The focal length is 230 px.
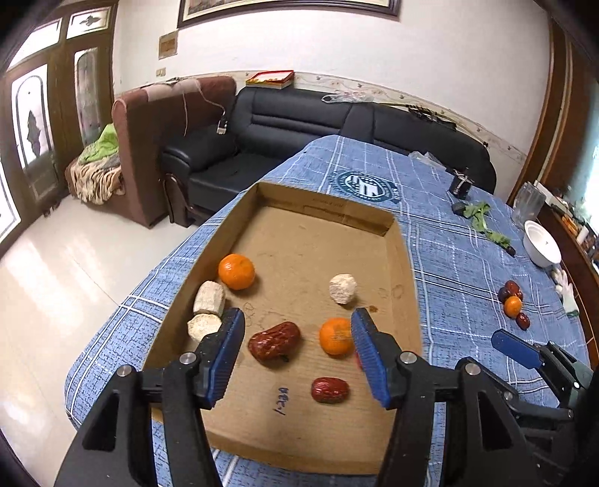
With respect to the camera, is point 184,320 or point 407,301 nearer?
point 184,320

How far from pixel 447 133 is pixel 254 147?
1253 mm

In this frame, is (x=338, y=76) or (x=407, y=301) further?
(x=338, y=76)

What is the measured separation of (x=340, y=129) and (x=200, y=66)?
145.1cm

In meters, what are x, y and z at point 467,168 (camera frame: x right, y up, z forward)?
(1.032, 0.513, 1.056)

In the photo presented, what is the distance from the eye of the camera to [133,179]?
3.517ft

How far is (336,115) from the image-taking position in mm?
1189

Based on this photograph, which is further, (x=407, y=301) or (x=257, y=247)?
(x=257, y=247)

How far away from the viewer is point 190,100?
111.4cm

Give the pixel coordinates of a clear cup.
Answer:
[528,200]

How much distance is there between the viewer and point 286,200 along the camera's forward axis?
31.7 centimetres

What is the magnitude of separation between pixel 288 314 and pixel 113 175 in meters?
1.627

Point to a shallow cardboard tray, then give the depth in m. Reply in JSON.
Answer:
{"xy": [407, 263], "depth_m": 0.236}

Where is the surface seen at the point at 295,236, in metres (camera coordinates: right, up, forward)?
(-0.003, 0.020, 0.289)

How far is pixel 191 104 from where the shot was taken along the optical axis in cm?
114.3

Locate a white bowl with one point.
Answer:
(541,244)

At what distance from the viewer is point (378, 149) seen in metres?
0.635

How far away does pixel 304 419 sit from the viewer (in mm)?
142

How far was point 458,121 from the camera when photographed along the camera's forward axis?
3.554 ft

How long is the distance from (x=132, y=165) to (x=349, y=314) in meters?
1.393
